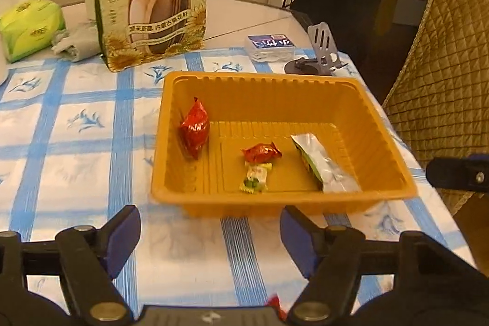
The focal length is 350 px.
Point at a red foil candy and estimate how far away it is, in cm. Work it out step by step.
Position in the image: (195, 128)
Edge pixels: (182, 121), (208, 134)
Apparent span = √((208 - 182)² + (134 - 121)²) = 29 px
Real span ≈ 3.4 cm
Depth = focal length × real span / apparent span = 350 × 3.4 / 29 = 41.0 cm
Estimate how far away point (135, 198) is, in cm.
37.6
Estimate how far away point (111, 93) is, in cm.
52.7
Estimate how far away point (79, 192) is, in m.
0.378
